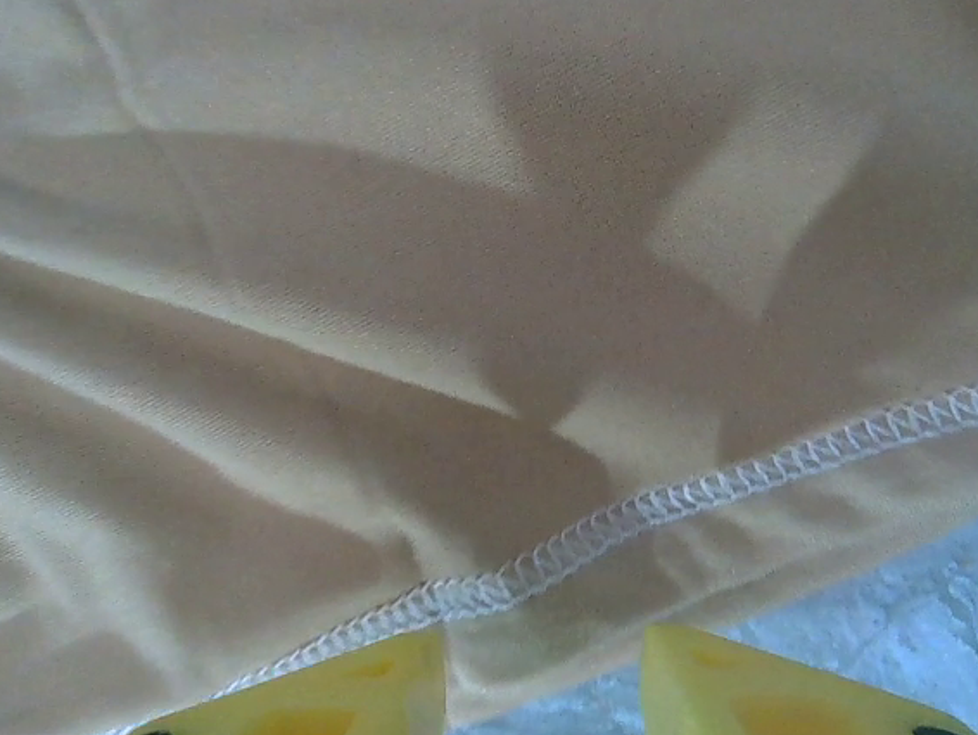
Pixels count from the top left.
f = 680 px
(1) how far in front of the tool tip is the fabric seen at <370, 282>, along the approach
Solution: 2.3 centimeters
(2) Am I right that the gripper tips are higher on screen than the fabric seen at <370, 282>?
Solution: No
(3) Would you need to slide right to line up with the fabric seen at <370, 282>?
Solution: No
